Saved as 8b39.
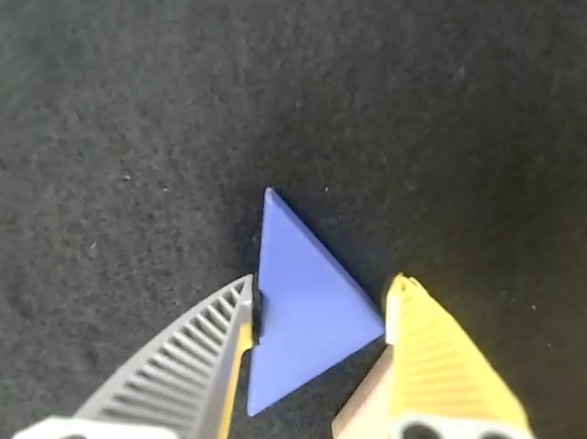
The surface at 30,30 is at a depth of 86 mm.
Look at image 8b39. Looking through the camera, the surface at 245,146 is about 96 mm away.
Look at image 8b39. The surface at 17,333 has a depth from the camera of 114 mm.
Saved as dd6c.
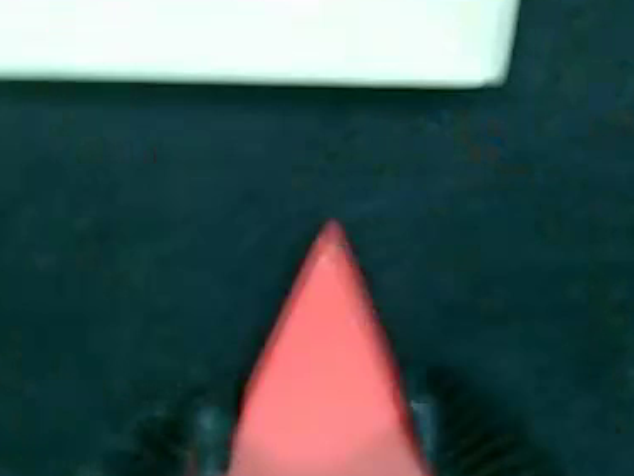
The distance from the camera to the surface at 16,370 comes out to 116 mm.
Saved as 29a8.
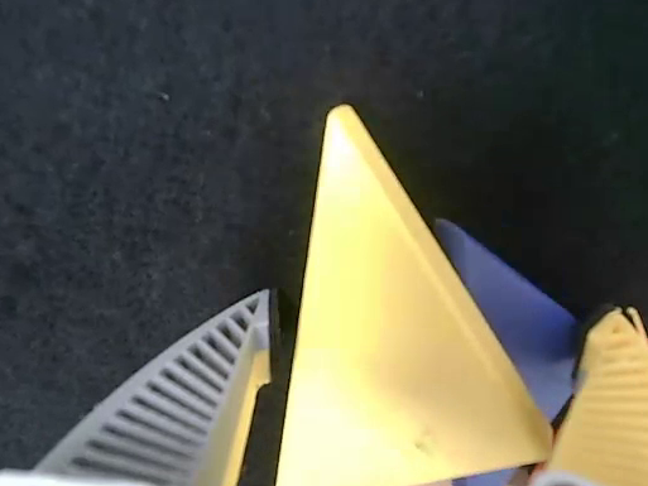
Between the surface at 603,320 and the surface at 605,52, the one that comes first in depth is the surface at 605,52.
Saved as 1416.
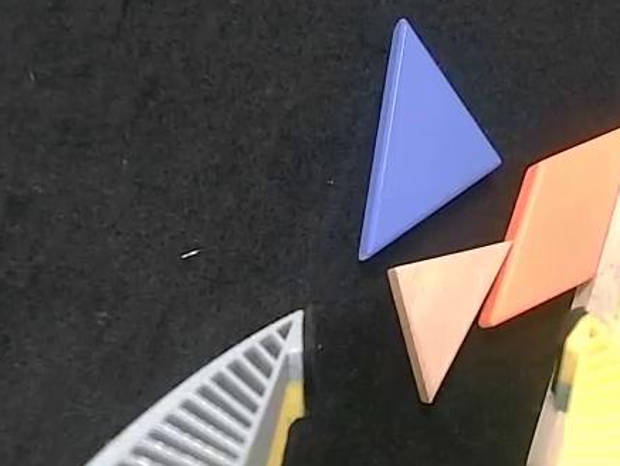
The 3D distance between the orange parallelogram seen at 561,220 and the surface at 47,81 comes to 137 mm.
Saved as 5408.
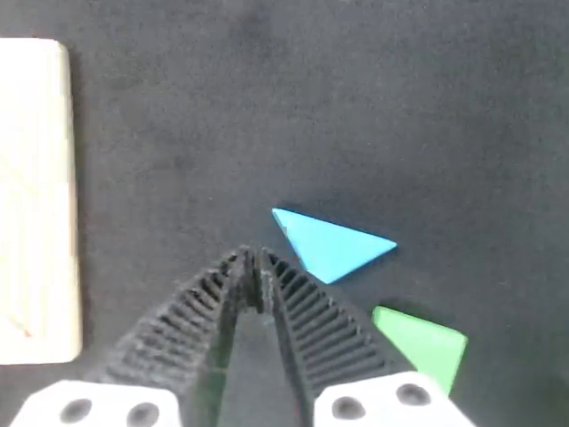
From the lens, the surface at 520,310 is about 174 mm away.
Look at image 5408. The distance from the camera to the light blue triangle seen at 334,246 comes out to 159 mm.
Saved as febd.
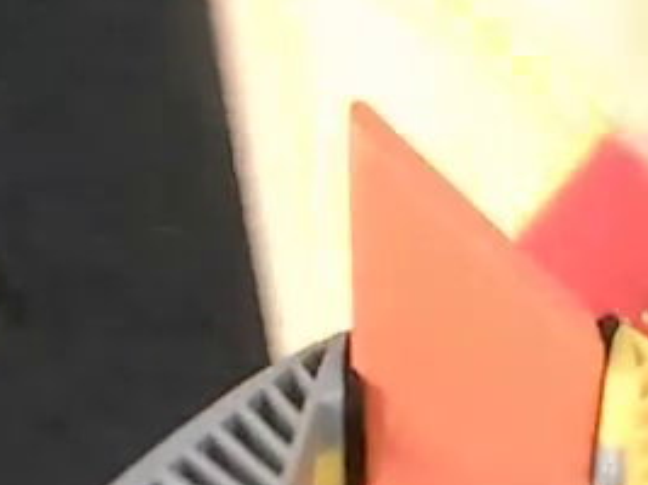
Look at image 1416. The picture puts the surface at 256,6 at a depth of 175 mm.
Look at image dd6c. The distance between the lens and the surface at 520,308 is 112 mm.
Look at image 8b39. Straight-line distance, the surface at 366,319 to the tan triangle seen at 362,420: 33 mm.
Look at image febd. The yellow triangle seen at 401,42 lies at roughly 179 mm from the camera.
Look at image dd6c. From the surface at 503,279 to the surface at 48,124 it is 65 mm.
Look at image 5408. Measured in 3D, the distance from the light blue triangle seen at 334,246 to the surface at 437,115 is 69 mm.
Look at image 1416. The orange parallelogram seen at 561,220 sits 172 mm from the camera.
